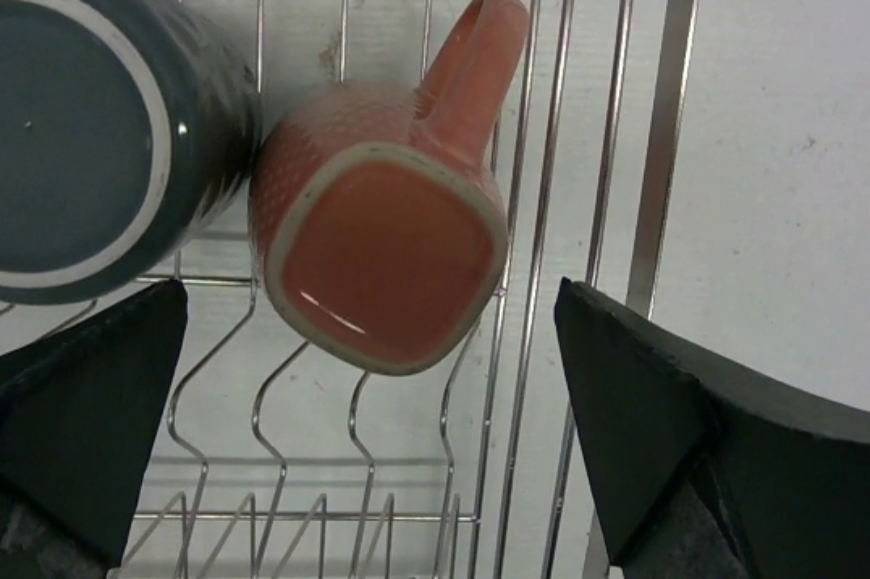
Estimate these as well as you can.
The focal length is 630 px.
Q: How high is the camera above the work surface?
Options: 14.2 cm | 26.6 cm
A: 26.6 cm
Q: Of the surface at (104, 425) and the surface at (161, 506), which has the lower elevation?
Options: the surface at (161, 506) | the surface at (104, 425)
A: the surface at (161, 506)
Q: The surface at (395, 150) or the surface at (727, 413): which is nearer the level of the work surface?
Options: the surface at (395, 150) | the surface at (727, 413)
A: the surface at (395, 150)
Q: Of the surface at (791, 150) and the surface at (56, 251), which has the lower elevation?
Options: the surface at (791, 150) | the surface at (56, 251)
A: the surface at (791, 150)
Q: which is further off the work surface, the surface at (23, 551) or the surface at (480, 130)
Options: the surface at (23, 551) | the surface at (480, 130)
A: the surface at (23, 551)
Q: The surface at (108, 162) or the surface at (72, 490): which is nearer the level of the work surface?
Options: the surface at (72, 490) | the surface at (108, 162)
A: the surface at (108, 162)
